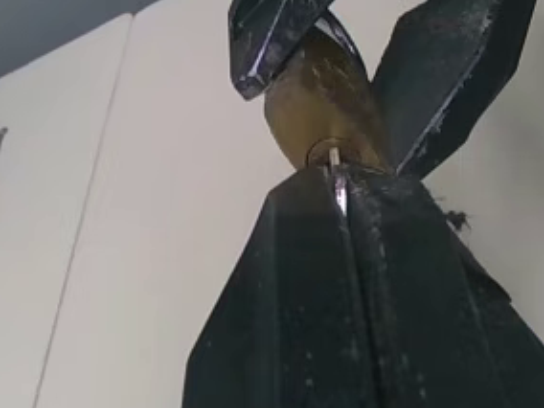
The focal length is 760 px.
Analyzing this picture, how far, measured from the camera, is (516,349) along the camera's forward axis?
65mm

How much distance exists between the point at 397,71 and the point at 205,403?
9.6 centimetres

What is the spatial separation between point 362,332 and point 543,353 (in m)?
0.015

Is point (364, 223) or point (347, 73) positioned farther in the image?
point (347, 73)

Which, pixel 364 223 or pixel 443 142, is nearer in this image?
pixel 364 223

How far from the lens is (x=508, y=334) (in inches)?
2.62

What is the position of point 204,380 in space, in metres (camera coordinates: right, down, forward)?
(-0.006, 0.015, 0.067)

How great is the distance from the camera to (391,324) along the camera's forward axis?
0.215 ft

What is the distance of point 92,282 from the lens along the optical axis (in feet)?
1.397

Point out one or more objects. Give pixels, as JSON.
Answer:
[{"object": "thin silver key", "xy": [334, 156]}]

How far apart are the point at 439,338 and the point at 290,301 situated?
0.013 m

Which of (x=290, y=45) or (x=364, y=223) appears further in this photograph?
(x=290, y=45)

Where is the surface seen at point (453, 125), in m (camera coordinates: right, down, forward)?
(0.031, -0.013, 0.126)

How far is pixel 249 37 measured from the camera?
11.4 cm

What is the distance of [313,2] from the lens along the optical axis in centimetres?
11.1

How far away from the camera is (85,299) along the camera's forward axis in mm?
420

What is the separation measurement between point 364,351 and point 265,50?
57mm

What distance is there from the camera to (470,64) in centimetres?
13.0
